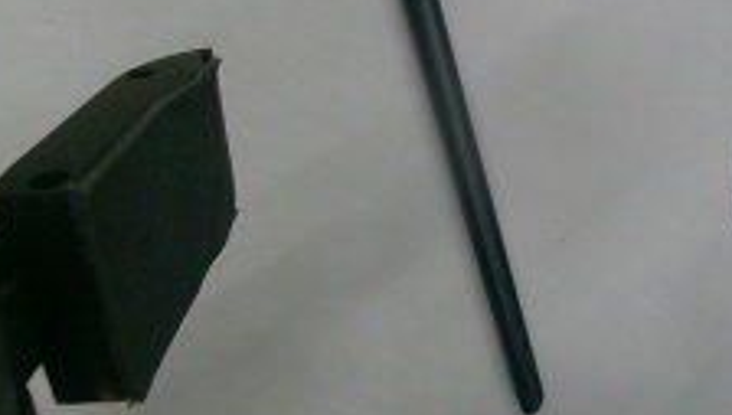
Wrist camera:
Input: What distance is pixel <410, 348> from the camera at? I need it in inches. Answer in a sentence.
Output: From the lens, pixel <410, 348> is about 5.6 in away.
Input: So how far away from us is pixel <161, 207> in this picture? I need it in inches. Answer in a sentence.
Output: Along the camera's viewing axis, pixel <161, 207> is 3.5 in out.
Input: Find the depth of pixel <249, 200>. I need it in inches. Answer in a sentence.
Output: From the viewpoint of this photo, pixel <249, 200> is 5.9 in away.
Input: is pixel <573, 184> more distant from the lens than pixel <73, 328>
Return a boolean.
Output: True
